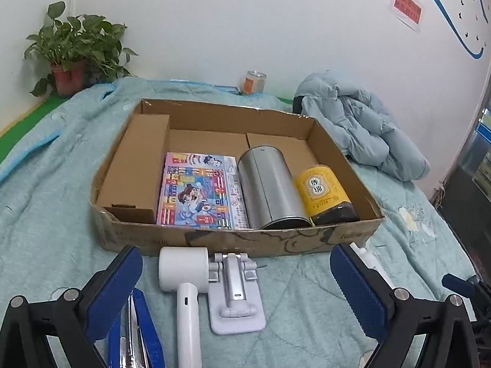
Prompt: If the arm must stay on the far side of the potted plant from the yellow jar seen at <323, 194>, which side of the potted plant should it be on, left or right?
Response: left

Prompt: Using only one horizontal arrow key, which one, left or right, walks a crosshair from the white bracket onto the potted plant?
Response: left

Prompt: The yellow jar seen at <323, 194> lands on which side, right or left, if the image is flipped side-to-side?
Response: left

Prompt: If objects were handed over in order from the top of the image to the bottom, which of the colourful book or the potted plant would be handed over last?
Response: the colourful book

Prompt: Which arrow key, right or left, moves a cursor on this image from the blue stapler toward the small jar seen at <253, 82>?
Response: right

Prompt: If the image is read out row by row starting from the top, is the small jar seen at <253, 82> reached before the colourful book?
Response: yes

